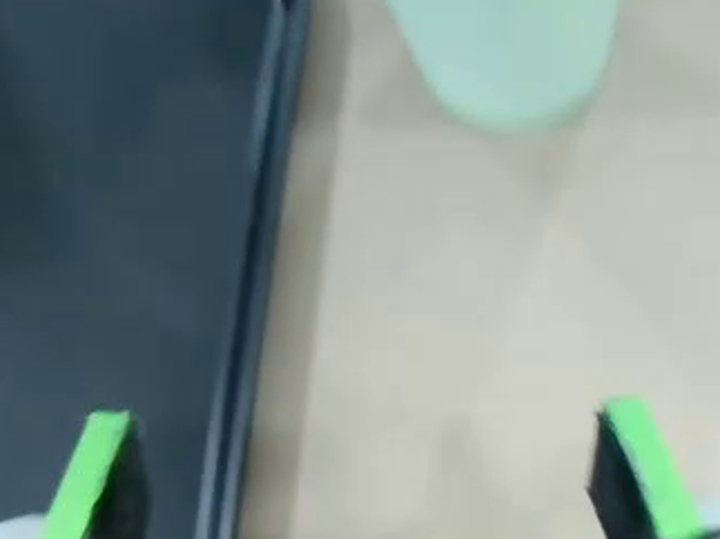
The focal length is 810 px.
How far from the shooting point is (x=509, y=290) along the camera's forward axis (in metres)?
0.244

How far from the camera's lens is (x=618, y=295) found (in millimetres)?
235

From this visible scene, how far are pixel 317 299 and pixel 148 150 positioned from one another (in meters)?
0.087

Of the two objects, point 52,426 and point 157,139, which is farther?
point 157,139

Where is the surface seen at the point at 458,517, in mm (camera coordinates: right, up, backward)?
(29, -73, -229)

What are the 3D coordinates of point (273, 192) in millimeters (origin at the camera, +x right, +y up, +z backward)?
(-28, 25, -259)

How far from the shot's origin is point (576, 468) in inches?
8.86

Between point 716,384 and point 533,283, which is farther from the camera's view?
point 533,283

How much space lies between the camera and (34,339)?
0.276 m

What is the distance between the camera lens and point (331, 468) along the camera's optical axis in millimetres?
242

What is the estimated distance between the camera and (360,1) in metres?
0.284

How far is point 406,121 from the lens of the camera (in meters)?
0.267

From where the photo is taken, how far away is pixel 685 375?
8.81 inches

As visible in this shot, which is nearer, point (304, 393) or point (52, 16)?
point (304, 393)

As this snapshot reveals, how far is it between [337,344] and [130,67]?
0.138 metres

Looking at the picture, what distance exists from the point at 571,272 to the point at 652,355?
0.035 metres

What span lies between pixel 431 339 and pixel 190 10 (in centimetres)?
15.9

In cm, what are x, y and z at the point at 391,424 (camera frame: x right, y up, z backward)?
(0.9, -4.7, -24.2)

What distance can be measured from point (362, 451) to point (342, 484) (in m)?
0.012

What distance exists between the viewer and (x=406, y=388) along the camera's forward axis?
24.4cm

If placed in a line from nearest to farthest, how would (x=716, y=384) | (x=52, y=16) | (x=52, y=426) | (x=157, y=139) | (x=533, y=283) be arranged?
(x=716, y=384) → (x=533, y=283) → (x=52, y=426) → (x=157, y=139) → (x=52, y=16)

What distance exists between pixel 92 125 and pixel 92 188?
2.6cm

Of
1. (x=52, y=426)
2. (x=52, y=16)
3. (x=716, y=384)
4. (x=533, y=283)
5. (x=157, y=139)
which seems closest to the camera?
(x=716, y=384)
